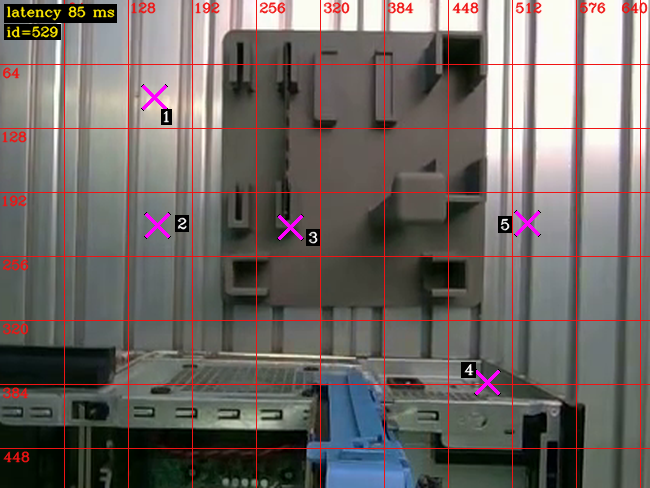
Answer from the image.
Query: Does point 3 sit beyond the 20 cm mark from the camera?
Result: yes
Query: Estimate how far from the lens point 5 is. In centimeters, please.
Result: 49.5
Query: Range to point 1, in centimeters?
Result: 48.9
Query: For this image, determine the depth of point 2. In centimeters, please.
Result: 48.3
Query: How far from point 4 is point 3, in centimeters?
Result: 18.6
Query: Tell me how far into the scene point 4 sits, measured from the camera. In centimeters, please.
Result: 45.0
